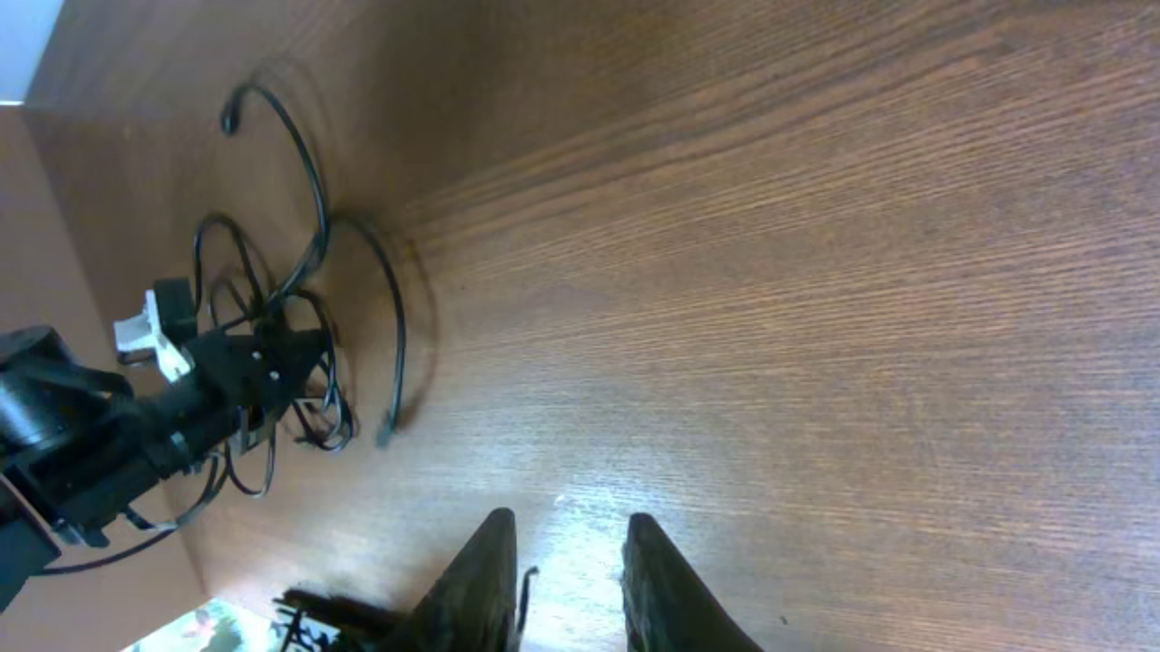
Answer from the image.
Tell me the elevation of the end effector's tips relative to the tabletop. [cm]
~19.7 cm.
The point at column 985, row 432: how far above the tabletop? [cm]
~0.0 cm.
